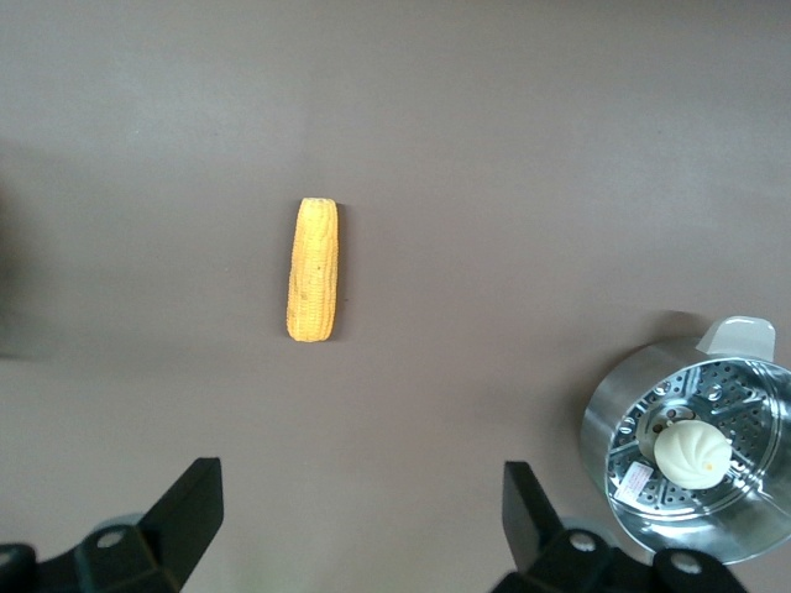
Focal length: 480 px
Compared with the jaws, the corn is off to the left.
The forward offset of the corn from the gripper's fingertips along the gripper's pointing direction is 341 mm.
